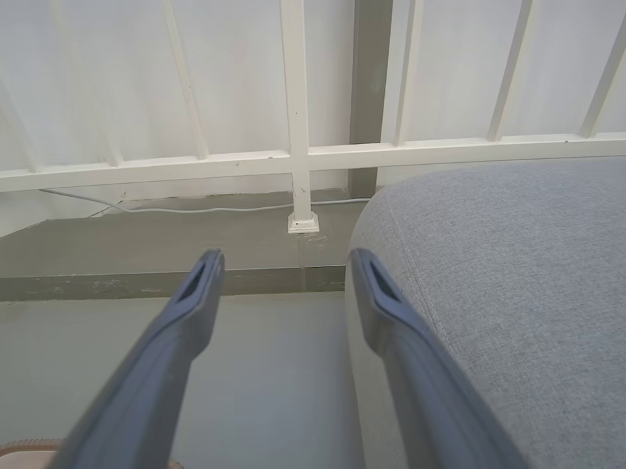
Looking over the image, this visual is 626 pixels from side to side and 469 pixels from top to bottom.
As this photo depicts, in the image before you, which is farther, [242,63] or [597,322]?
[242,63]

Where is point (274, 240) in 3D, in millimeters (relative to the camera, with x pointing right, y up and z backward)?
(-86, -15, -713)

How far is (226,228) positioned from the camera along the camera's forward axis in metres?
0.75

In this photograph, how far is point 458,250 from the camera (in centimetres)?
27.3

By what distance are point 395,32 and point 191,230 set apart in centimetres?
64.2

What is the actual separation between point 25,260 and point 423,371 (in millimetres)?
925

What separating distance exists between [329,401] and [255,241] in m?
0.36

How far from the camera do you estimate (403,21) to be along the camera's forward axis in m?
0.69

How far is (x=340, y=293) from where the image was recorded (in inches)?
26.65

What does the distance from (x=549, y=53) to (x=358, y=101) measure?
0.45 m

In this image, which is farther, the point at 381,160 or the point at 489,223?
the point at 381,160

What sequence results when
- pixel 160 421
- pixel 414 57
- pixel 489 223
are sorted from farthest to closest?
1. pixel 414 57
2. pixel 489 223
3. pixel 160 421

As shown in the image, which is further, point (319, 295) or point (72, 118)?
point (72, 118)

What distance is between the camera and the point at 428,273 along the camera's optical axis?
0.882ft

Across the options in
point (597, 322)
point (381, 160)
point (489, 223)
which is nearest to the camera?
point (597, 322)

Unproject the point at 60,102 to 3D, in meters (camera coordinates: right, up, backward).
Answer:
(-0.656, 0.347, -0.747)

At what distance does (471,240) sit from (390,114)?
2.007 ft

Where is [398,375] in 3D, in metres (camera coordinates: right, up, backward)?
(0.019, -0.031, -0.072)

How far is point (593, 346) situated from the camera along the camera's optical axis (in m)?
0.19

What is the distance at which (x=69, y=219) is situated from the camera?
807mm

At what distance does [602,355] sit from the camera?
0.18m

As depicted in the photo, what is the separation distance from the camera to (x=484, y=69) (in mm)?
782

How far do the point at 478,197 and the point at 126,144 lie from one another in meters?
0.89
